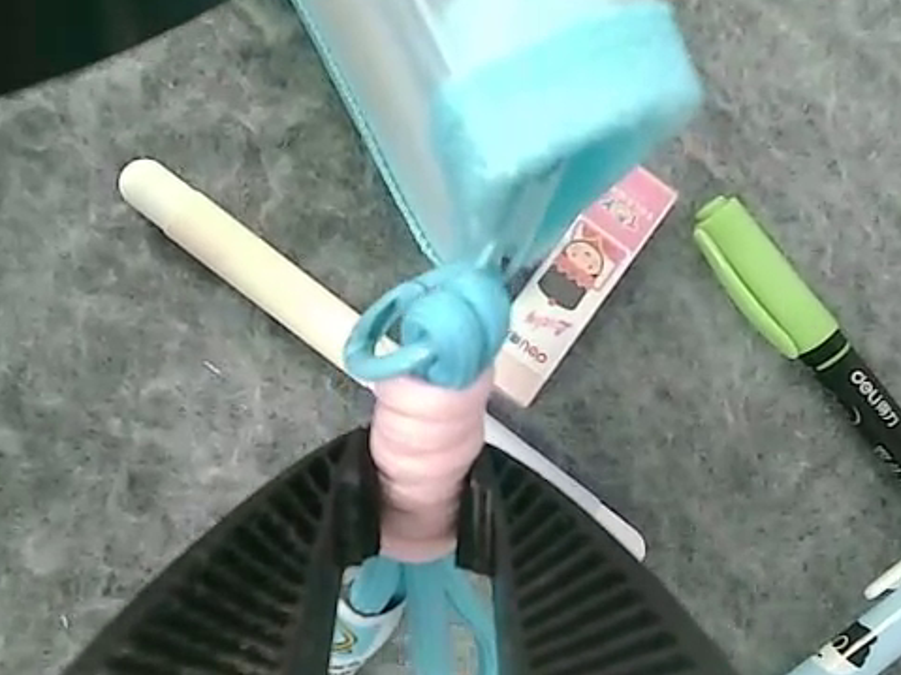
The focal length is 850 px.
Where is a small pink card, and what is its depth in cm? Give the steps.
Position in the image: (604, 239)
Endpoints: (496, 388), (651, 173)
Size in pixels = √((651 − 496)² + (388 − 173)²) = 265 px
Physical size ≈ 6.1 cm
Distance from the camera = focal length × physical size / size in pixels = 850 × 6.1 / 265 = 19.6 cm
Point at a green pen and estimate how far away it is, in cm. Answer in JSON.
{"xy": [751, 267], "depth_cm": 19.8}
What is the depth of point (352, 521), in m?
0.122
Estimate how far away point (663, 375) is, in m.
0.202
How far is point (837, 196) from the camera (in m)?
0.211
